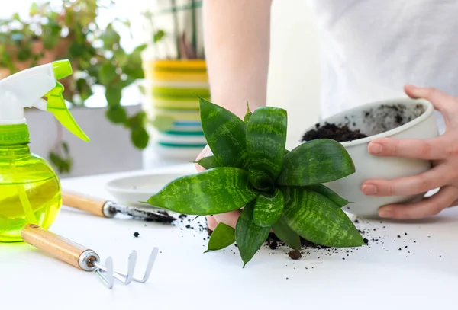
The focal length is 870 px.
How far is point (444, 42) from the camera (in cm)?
108.6
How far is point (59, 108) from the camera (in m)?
0.848
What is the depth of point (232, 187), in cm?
76.3
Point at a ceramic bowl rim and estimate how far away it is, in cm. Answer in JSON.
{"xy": [391, 131], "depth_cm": 86.6}
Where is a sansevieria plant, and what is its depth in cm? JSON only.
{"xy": [263, 184], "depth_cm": 78.6}
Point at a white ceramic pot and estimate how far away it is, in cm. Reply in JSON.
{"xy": [382, 165], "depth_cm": 87.3}
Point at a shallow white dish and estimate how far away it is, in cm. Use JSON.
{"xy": [139, 186], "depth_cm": 103.2}
